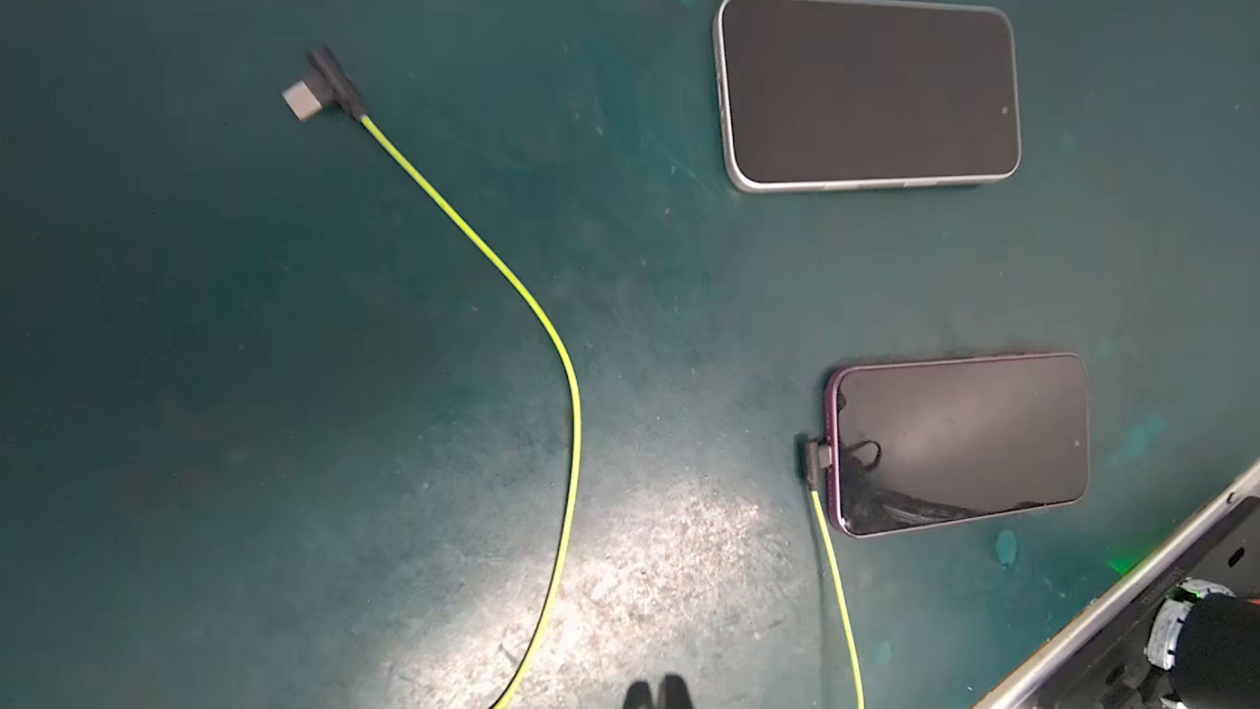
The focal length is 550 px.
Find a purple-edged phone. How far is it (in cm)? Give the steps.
Pixel: (957, 440)
Endpoints: (952, 360), (963, 520)
Span in the image = √((963 - 952)² + (520 - 360)²) = 160 px
True span ≈ 7.2 cm
Depth = focal length · true span / span in the image = 550 · 7.2 / 160 = 24.8 cm
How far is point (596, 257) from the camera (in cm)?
20.8
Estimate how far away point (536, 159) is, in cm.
20.0
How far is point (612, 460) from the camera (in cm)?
21.3
